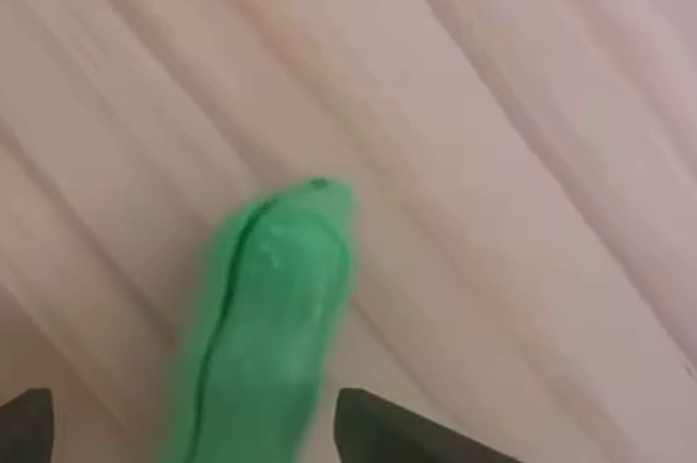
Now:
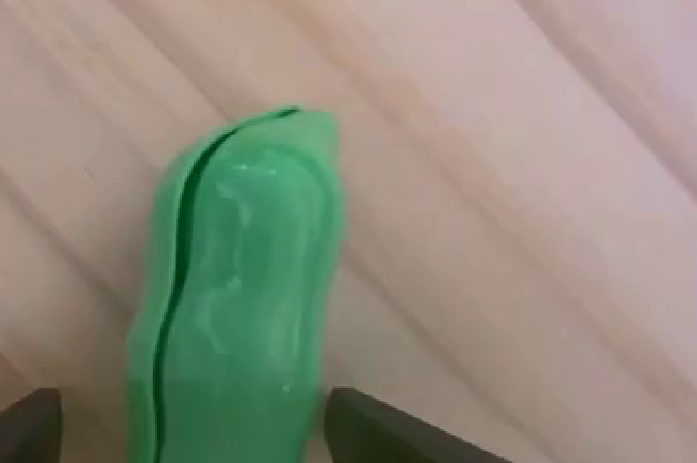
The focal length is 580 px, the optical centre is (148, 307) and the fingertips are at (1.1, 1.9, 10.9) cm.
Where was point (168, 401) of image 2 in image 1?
[206, 407]
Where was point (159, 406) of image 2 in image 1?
[197, 408]
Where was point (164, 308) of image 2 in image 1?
[209, 336]
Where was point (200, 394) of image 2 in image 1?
[230, 400]
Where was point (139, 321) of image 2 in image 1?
[187, 342]
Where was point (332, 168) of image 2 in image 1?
[348, 232]
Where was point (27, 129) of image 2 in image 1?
[93, 169]
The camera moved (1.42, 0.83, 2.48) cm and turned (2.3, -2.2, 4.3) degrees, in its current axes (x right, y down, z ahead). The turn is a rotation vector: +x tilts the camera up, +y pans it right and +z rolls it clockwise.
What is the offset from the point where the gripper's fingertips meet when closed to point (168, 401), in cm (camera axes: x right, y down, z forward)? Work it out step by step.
Same point in image 1: (206, 407)
Lens distortion: small
Corrected for the turn = (206, 407) rotated by (-2.3, 2.2, -4.3) degrees = (237, 426)
Shift in x = 237 − 168 = 69 px
Pixels from centre = 237 − 148 = 89 px
Depth = (focal length × move right − pixels from centre × move ahead) / shift = (580 × 1.42 − 89 × 2.48) / 69 = (823.6 − 220.72) / 69 = 602.88 / 69 = 8.7 cm
Right of the camera = (x − centre x) × depth / focal length = (168 − 148) × 8.7 / 580 = 0.3 cm
Down from the camera = (y − centre y) × depth / focal length = (401 − 307) × 8.7 / 580 = 1.4 cm
Offset = (right, down, depth) − fingertips = (0.3, 1.4, 8.7) − (1.1, 1.9, 10.9) = (-0.8, -0.5, -2.2) cm
If I closed now, would that point be between the fingertips? maybe
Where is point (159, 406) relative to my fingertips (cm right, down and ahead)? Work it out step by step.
Same point in image 1: (197, 408)
Lens distortion: small
Corrected for the turn = (197, 408) rotated by (-2.3, 2.2, -4.3) degrees = (228, 428)
Shift in x = 228 − 159 = 69 px
Pixels from centre = 228 − 148 = 80 px
Depth = (focal length × move right − pixels from centre × move ahead) / shift = (580 × 1.42 − 80 × 2.48) / 69 = (823.6 − 198.4) / 69 = 625.2 / 69 = 9.1 cm
Right of the camera = (x − centre x) × depth / focal length = (159 − 148) × 9.1 / 580 = 0.2 cm
Down from the camera = (y − centre y) × depth / focal length = (406 − 307) × 9.1 / 580 = 1.6 cm
Offset = (right, down, depth) − fingertips = (0.2, 1.6, 9.1) − (1.1, 1.9, 10.9) = (-0.9, -0.3, -1.8) cm
If I closed now, would that point be between the fingertips? yes
